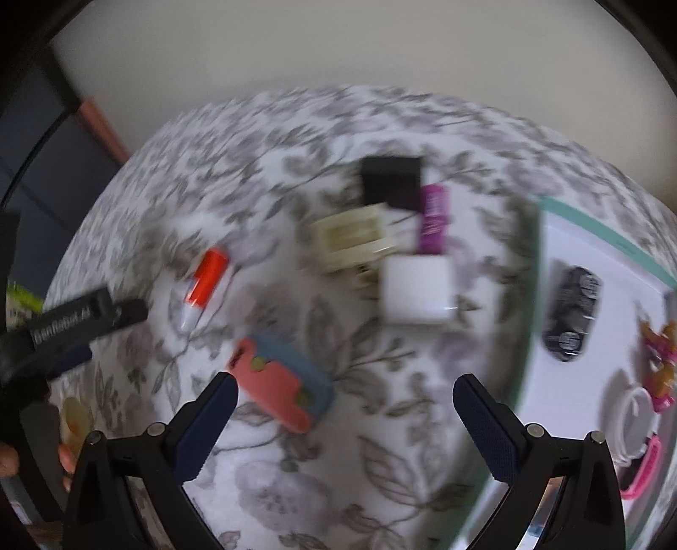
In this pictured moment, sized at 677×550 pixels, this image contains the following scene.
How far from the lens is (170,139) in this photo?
0.414 meters

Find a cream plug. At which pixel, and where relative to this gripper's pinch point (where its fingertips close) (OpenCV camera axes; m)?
(351, 237), offset (0.005, -0.078, 0.045)

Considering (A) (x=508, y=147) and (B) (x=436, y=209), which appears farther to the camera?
(A) (x=508, y=147)

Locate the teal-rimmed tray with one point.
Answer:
(593, 224)

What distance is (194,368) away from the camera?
18.3 centimetres

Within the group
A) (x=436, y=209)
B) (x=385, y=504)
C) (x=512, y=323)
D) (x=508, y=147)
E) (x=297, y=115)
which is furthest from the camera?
(x=297, y=115)

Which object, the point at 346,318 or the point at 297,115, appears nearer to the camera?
the point at 346,318

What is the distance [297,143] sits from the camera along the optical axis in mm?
274

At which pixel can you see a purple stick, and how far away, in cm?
(433,217), 18.5 cm

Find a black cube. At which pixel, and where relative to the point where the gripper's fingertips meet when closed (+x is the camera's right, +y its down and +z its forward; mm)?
[391,182], offset (35, -123, 50)

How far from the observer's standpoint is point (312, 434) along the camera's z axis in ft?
0.493

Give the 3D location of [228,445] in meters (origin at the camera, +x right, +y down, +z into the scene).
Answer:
(-0.084, 0.107, 0.154)

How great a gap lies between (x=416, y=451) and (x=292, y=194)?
238mm

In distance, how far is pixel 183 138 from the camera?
38.6 cm

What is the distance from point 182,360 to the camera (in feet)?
0.614

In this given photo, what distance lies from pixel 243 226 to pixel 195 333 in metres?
0.110

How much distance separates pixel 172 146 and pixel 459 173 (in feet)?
1.777

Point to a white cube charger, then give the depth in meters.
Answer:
(416, 289), 0.149 meters

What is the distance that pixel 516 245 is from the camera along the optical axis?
0.570ft

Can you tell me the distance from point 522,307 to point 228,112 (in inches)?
22.37

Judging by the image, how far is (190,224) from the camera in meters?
0.253

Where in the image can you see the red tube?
(207, 281)

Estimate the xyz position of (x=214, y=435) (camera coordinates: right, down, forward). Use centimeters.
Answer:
(-4.8, 5.1, 7.8)
